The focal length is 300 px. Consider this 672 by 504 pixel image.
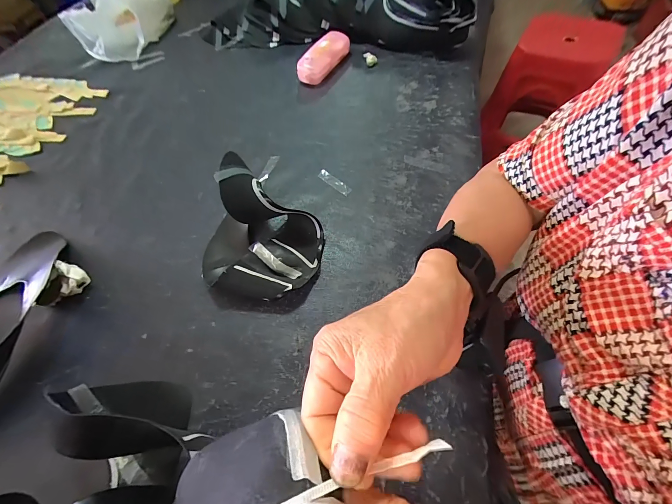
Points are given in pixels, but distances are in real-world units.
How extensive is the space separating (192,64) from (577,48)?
106.6 cm

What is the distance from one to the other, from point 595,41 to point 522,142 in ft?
3.292

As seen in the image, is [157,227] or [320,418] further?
[157,227]

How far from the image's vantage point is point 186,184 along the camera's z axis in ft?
1.573

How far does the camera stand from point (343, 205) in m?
0.437

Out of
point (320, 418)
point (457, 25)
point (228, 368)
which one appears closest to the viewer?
point (320, 418)

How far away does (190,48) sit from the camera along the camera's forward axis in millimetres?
665

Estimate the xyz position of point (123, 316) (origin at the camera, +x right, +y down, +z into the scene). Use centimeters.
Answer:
(-26.7, 8.1, 38.1)

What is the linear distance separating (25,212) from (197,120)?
30.5 centimetres

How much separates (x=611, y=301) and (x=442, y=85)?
0.463 metres

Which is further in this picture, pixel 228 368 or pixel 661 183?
pixel 228 368

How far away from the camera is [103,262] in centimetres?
42.2

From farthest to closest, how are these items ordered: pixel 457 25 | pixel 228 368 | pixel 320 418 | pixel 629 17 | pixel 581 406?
pixel 629 17, pixel 457 25, pixel 228 368, pixel 581 406, pixel 320 418

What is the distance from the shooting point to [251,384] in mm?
329

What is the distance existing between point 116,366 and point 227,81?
1.611ft

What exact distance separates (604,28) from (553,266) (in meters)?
1.098

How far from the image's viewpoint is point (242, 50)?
59.8 cm

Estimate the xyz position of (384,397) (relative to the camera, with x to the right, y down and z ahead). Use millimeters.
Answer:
(22, 65, 135)

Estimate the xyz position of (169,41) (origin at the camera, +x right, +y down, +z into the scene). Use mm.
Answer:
(-380, -482, 694)

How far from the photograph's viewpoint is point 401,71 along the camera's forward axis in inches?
20.96

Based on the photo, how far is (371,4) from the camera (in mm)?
564

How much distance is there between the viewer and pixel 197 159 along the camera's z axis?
1.653ft

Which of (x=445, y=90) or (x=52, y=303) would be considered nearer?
(x=52, y=303)
